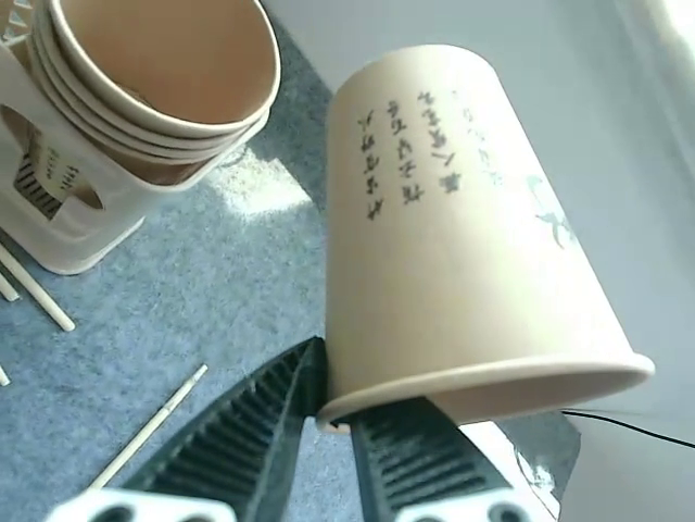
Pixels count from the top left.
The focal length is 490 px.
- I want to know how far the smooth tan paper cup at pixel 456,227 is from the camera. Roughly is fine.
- 10 centimeters
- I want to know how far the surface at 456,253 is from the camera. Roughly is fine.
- 10 centimeters
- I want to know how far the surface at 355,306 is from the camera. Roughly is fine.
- 11 centimeters
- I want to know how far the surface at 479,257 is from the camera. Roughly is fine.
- 10 centimeters
